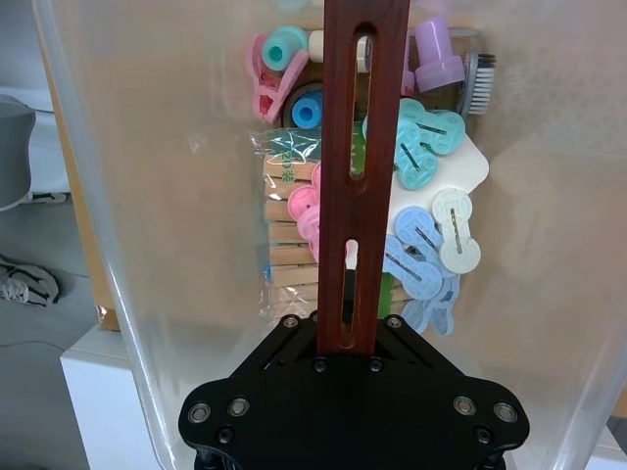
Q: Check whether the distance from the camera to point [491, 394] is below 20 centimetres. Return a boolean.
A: true
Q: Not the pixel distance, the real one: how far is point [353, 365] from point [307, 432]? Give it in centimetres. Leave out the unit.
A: 2.8
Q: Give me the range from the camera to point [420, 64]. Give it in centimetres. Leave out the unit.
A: 23.5
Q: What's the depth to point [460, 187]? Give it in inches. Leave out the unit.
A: 10.2
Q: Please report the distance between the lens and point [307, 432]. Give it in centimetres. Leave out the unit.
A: 10.1
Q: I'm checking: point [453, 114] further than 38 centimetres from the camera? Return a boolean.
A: false
